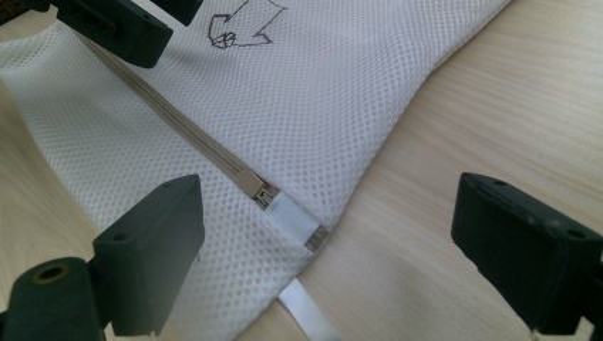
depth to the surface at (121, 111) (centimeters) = 20.1
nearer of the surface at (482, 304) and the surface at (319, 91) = surface at (482, 304)
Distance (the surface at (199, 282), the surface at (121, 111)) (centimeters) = 13.2
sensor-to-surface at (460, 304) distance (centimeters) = 12.7
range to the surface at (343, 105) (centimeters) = 18.0
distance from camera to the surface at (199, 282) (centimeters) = 13.4
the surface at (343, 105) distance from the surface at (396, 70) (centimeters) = 3.8
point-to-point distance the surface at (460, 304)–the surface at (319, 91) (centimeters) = 13.5
